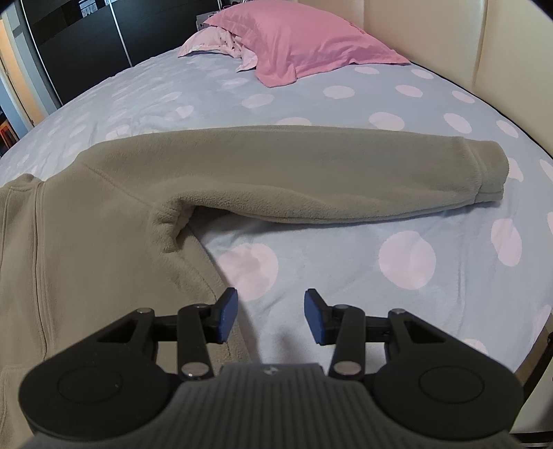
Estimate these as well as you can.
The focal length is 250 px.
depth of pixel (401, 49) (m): 0.617
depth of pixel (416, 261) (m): 0.249
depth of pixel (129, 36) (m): 1.489
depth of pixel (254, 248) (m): 0.284
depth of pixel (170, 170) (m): 0.325
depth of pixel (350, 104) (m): 0.455
